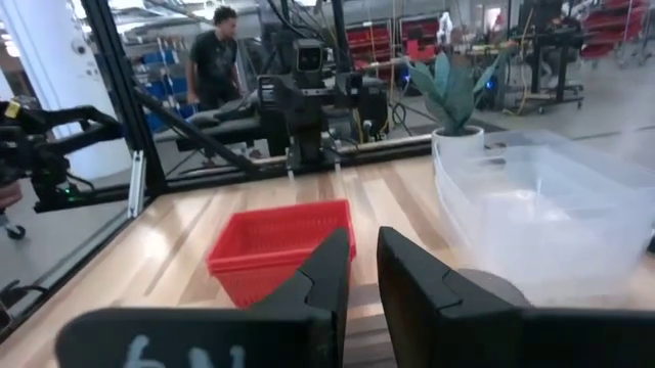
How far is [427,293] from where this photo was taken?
0.064m

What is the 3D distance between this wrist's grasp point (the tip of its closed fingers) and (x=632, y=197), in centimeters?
30.0

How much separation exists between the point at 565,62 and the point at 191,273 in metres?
3.433

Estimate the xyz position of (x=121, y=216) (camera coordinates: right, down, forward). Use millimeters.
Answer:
(-402, 60, 637)

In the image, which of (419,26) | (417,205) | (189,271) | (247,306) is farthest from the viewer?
(419,26)

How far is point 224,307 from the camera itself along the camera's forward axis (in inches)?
14.19

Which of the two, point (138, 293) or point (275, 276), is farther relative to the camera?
point (138, 293)

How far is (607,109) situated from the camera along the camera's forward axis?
8.403 feet

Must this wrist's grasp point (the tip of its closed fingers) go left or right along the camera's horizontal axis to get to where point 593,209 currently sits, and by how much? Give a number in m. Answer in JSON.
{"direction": "right", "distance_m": 0.214}

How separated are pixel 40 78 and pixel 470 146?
256.6cm

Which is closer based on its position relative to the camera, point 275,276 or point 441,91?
point 275,276

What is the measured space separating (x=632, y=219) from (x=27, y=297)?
2.224 feet

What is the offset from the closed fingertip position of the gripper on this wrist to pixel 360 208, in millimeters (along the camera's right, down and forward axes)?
(42, 18, 432)

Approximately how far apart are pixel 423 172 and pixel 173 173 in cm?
56.8

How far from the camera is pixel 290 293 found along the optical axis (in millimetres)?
63

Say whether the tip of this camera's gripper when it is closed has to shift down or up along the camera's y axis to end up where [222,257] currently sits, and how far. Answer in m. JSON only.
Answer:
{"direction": "down", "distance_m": 0.063}

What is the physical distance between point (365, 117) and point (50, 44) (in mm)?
2429

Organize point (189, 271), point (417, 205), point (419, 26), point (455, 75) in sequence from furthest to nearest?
point (419, 26) > point (455, 75) > point (417, 205) > point (189, 271)

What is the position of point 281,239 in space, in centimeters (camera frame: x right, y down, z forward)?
(-6.1, 7.1, 43.5)

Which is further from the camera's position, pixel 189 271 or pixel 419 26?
pixel 419 26

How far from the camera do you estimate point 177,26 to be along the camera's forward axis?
252.6cm

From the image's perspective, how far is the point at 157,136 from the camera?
752mm

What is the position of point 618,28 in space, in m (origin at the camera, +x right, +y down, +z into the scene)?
(2.362, -1.283, 2.673)

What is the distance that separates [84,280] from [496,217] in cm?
51.6

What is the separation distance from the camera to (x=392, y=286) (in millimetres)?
85

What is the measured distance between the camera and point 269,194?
64.7cm

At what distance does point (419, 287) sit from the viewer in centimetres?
6.7
